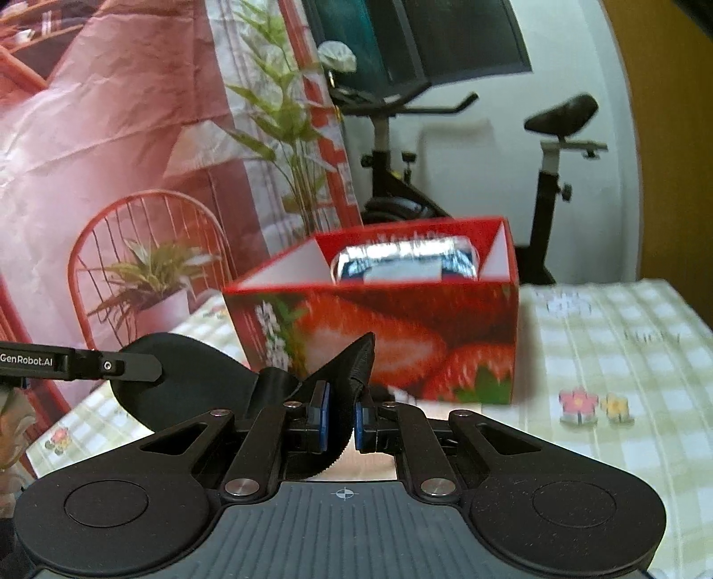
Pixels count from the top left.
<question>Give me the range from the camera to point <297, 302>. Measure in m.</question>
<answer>0.322 meters</answer>
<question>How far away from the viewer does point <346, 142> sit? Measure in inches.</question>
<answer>50.6 inches</answer>
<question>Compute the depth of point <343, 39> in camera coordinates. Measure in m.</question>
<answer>1.354 meters</answer>
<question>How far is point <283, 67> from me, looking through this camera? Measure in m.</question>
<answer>0.808 meters</answer>
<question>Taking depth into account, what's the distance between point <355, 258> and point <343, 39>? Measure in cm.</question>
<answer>167.8 centimeters</answer>
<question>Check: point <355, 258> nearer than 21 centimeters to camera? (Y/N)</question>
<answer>N</answer>
